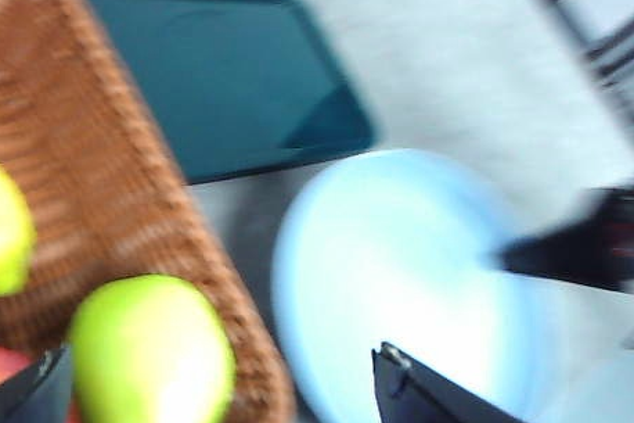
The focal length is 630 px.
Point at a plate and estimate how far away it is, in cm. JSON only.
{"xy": [391, 237], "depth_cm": 49.3}
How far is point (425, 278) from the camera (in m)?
0.494
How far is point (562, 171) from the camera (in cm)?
71.1
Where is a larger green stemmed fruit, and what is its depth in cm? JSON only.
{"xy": [154, 365], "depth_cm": 24.9}
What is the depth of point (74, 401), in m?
0.255
